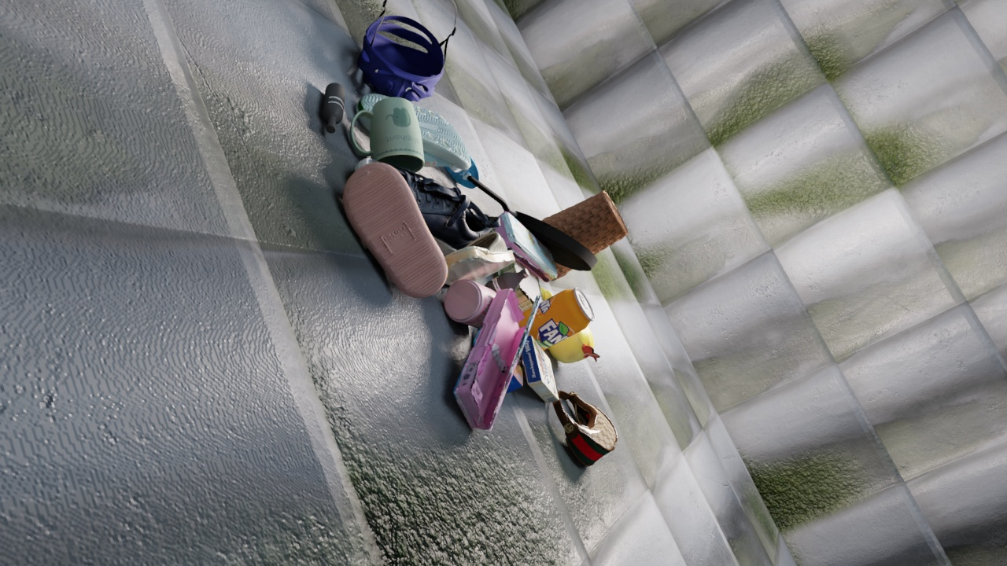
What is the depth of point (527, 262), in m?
1.407
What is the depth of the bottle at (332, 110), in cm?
106.5
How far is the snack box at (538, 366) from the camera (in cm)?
123.3
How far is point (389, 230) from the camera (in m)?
0.957
